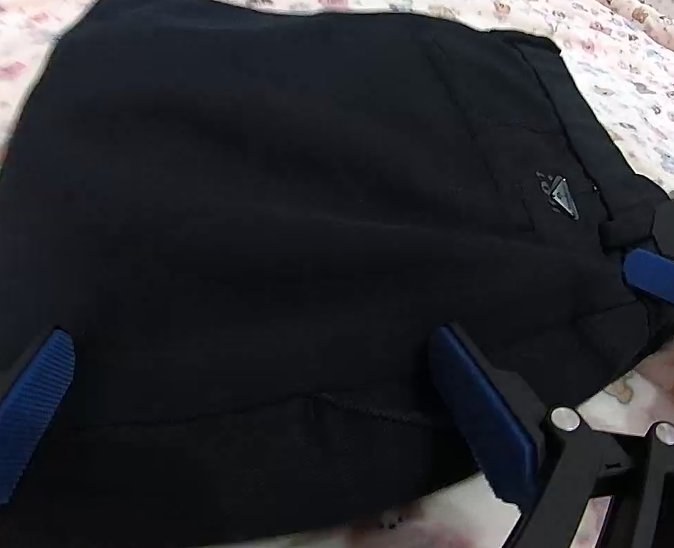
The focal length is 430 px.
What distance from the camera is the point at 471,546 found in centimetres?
10.7

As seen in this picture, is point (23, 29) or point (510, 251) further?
point (23, 29)

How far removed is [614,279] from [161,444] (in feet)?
0.547

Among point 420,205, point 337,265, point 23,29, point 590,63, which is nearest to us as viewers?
point 337,265

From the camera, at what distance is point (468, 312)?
12.3 cm

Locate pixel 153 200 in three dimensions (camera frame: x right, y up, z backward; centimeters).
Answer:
(-5.2, 2.0, -11.2)

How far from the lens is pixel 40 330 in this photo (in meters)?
0.094

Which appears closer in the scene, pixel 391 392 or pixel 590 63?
pixel 391 392

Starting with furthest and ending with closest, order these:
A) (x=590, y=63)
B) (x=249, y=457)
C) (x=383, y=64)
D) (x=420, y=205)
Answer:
(x=590, y=63) > (x=383, y=64) > (x=420, y=205) > (x=249, y=457)

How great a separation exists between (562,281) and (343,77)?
11.8 cm

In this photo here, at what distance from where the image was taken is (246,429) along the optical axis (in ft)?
0.322

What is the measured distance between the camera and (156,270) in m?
0.106

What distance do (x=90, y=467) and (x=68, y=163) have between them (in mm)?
94

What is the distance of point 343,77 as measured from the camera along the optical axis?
0.166m

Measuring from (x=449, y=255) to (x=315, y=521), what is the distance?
82 millimetres

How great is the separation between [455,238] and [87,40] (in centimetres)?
17.2

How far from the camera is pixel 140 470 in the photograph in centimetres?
8.8

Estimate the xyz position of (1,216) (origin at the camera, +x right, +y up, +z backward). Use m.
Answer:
(-0.107, 0.015, -0.107)

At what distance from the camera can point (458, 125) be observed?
174 mm

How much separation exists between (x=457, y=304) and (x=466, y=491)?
60 millimetres

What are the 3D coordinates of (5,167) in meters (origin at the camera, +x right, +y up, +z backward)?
(-0.116, 0.035, -0.114)

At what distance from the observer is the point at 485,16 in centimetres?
38.7

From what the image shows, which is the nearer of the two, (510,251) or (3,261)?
(3,261)
